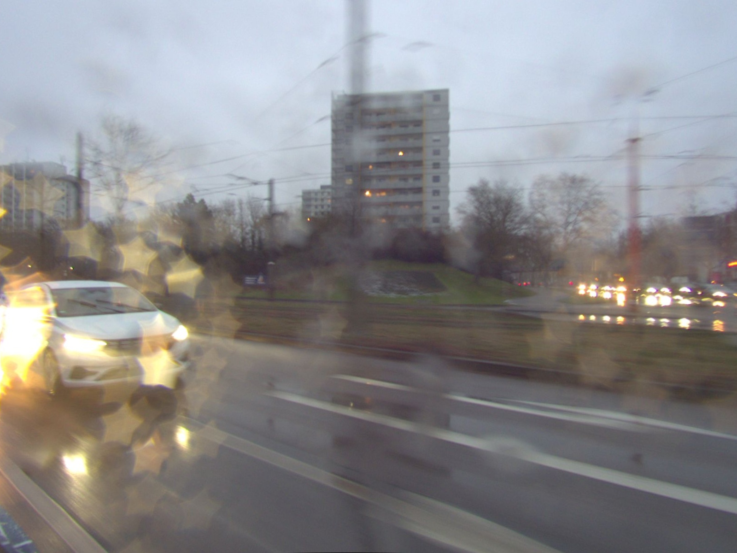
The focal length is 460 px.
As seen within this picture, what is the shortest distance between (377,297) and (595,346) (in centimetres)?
3621

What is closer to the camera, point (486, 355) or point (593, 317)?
point (486, 355)

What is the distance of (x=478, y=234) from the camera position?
48.3m

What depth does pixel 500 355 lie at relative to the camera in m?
8.09

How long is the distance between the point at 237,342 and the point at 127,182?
11.6 meters

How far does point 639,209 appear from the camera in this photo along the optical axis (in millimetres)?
28020

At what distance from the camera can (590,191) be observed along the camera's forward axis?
75.1 meters

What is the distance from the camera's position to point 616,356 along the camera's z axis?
824cm

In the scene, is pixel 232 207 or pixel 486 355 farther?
pixel 232 207

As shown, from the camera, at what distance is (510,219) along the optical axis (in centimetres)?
4927

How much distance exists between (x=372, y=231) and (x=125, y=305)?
5700 centimetres

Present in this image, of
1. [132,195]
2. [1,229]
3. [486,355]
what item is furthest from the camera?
[1,229]

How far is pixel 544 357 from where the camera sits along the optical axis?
26.3ft

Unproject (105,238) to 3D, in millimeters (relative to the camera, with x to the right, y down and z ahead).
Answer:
(-27991, -3994, 47805)

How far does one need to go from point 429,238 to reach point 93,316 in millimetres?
56941

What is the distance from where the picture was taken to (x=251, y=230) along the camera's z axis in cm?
5865

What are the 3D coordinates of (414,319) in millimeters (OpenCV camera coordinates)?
(1984, 1799, 20107)

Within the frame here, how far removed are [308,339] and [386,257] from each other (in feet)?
157

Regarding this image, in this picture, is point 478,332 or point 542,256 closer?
point 478,332

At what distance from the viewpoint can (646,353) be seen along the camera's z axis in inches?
347

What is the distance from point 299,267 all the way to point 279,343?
155 feet

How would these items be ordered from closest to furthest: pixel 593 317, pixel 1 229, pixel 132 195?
pixel 132 195 < pixel 593 317 < pixel 1 229

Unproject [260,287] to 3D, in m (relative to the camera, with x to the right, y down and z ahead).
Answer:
(-11.49, 1.16, 48.50)
